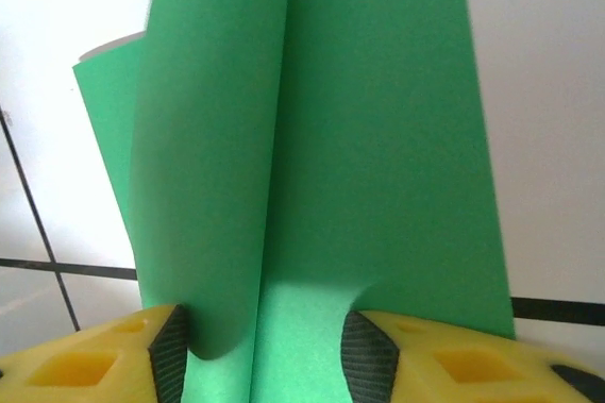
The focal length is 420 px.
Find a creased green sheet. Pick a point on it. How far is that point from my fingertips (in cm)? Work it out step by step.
Where the fingertips would meet: pixel (273, 324), depth ≈ 9.3 cm
Creased green sheet: pixel (384, 223), depth ≈ 7.2 cm
Forward = object depth − fingertip depth = 7.2 − 9.3 = -2.1 cm
Right of the fingertips ≈ 1.8 cm
Down from the fingertips ≈ -2.5 cm
Total distance = √(forward² + right² + down²) = √((-2.1)² + 1.8² + (-2.5)²) = 3.7 cm
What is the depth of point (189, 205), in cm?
7.7
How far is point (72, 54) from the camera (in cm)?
10.3
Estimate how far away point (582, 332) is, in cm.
6.2
